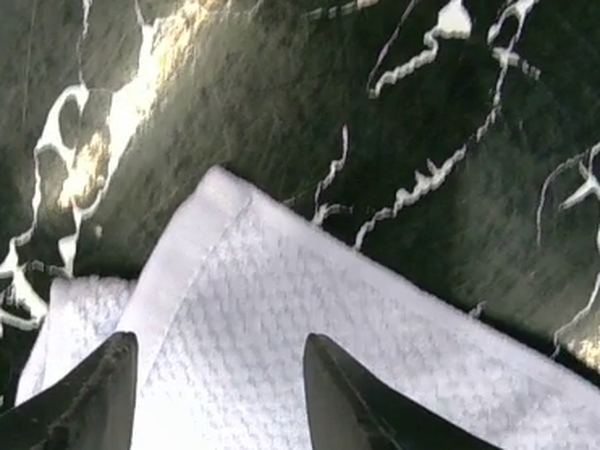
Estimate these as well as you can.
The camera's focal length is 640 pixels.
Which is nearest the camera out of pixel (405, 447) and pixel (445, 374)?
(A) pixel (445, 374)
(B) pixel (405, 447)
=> (B) pixel (405, 447)
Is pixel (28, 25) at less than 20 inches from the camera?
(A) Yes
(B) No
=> (A) Yes
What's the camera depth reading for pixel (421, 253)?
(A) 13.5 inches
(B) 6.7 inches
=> (B) 6.7 inches
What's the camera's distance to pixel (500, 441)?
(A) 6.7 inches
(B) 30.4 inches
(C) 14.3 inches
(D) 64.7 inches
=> (A) 6.7 inches
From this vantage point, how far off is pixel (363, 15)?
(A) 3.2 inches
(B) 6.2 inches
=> (B) 6.2 inches
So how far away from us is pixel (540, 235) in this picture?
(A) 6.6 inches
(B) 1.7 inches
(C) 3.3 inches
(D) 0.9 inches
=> (A) 6.6 inches
